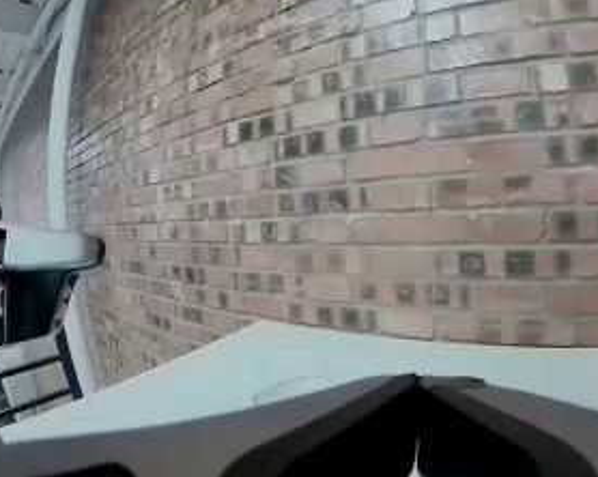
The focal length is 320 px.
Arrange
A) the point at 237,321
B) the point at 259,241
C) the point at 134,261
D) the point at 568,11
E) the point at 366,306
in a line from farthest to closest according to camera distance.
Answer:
1. the point at 134,261
2. the point at 237,321
3. the point at 259,241
4. the point at 366,306
5. the point at 568,11

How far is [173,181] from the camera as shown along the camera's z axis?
3.373ft

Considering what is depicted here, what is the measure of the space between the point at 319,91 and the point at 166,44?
733mm

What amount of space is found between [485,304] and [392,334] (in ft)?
0.638

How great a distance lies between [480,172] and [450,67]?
0.648 feet

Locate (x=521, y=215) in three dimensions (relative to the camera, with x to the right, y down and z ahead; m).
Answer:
(0.345, -0.033, 0.426)

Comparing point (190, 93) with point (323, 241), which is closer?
point (323, 241)

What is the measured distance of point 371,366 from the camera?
0.507m

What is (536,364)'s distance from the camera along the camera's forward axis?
1.253 feet

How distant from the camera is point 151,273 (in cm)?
118.4

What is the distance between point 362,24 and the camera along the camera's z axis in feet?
1.875

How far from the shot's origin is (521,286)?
1.437 ft

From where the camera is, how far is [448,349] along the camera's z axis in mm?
508

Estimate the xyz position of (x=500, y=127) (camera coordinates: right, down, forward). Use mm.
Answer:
(313, -181, 430)

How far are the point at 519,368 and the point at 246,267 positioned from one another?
64.9 centimetres

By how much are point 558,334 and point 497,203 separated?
0.248 meters

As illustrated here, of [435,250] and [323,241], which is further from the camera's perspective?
[323,241]

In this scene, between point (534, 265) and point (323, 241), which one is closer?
point (534, 265)

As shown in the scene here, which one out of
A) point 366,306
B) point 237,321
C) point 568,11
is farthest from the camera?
point 237,321

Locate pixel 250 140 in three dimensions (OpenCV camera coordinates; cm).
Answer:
(-12.3, -23.2, 79.1)

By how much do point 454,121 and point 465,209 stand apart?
0.508ft

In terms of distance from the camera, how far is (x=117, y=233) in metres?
1.360

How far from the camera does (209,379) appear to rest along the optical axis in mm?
545
